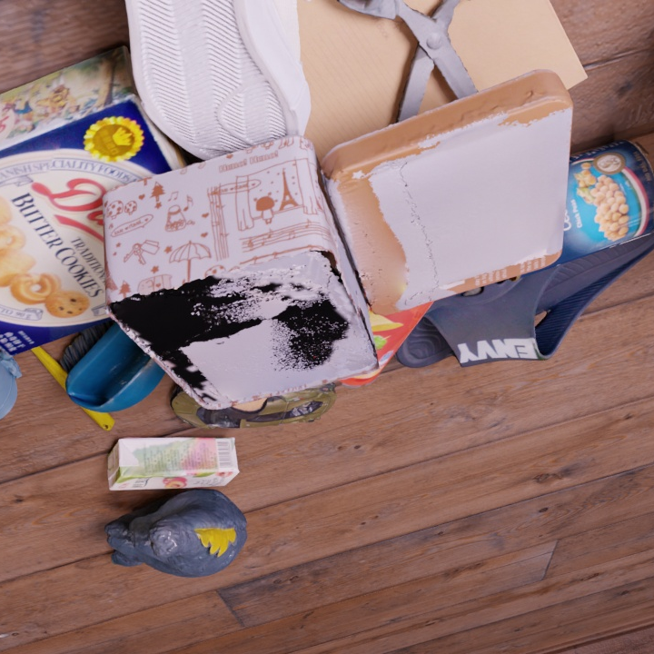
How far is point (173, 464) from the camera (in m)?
0.812
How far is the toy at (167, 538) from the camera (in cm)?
88.6
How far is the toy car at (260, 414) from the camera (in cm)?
78.1
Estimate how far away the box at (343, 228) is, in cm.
50.1
